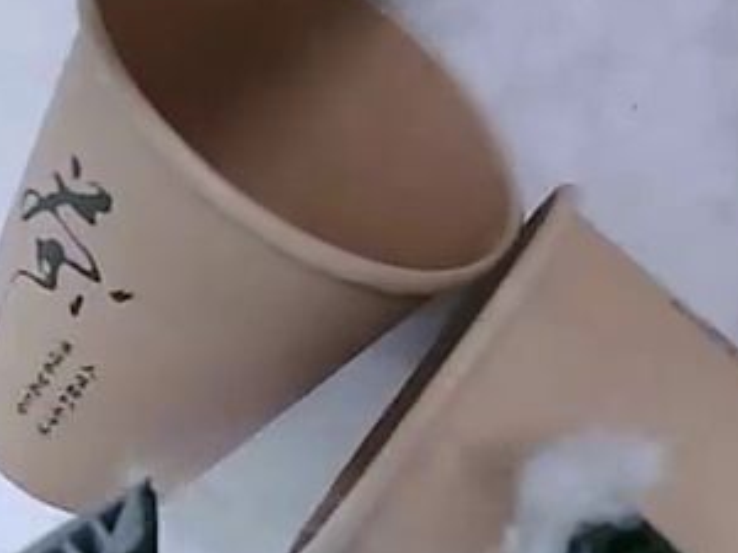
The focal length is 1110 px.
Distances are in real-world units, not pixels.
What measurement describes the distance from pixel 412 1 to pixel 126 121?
0.245 feet

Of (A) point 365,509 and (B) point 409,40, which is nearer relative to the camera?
(A) point 365,509

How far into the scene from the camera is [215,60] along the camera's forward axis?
18.7 cm

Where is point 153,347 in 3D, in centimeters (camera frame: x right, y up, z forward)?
(-3.1, -1.0, 15.6)

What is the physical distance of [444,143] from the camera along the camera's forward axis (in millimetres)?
191

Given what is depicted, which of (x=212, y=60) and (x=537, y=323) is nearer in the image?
(x=537, y=323)

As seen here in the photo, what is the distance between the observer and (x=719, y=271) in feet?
0.61

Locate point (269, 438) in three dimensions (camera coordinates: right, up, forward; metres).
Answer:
(-0.020, -0.033, 0.226)

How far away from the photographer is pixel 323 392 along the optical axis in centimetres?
21.9

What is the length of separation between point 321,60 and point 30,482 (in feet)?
0.29

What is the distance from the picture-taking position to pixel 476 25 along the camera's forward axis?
0.19m

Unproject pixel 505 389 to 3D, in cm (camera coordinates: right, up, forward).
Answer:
(1.7, -1.4, 14.2)

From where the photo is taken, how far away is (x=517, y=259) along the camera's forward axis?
149 millimetres

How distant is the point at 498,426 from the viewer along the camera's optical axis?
0.14 m

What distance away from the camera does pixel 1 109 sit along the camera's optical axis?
234 millimetres

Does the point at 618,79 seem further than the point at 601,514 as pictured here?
Yes

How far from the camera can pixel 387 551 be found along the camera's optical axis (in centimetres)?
14.9

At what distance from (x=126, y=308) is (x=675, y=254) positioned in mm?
91

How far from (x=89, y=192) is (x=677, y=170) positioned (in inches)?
3.71

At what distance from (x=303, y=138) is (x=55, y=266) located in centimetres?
6.0
